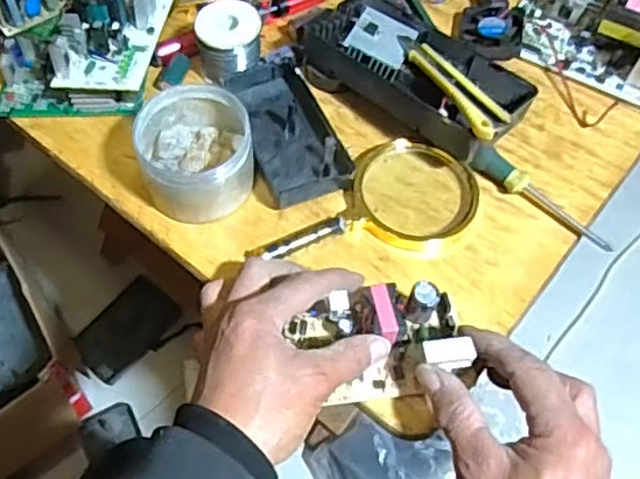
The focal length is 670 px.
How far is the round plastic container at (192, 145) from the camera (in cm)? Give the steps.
Edges: (192, 84), (192, 223)
True size ≈ 10.3 cm
Apparent size = 223 − 84 = 139 px
Depth = focal length × true size ÷ apparent size = 670 × 10.3 ÷ 139 = 49.6 cm
